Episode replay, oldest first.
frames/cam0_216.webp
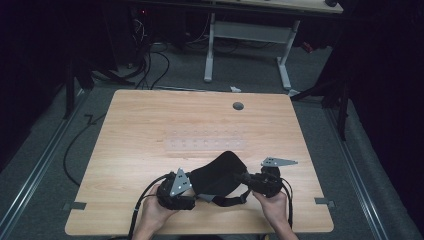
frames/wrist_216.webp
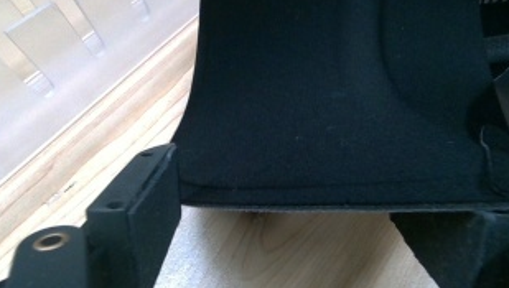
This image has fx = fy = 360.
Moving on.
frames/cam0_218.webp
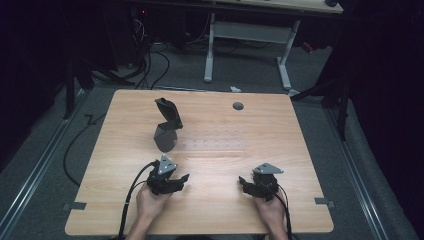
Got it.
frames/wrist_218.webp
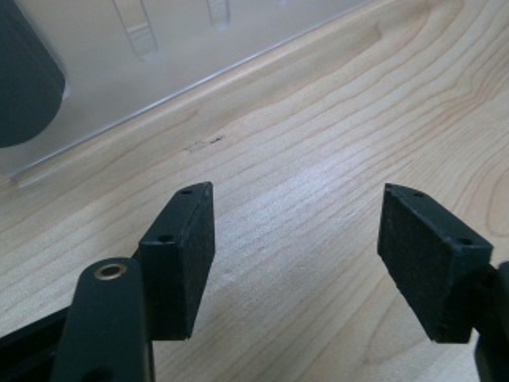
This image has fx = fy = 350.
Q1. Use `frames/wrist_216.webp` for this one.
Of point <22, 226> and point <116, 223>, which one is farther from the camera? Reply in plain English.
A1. Point <22, 226> is farther.

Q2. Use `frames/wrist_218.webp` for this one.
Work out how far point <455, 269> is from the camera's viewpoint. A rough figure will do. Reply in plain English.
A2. Depth: 7 centimetres.

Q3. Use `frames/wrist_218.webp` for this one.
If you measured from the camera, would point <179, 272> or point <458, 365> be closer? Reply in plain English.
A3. Point <179, 272>, by the look of it.

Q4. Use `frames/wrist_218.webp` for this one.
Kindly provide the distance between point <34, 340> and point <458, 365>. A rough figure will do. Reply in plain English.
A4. About 20 centimetres, straight-line.

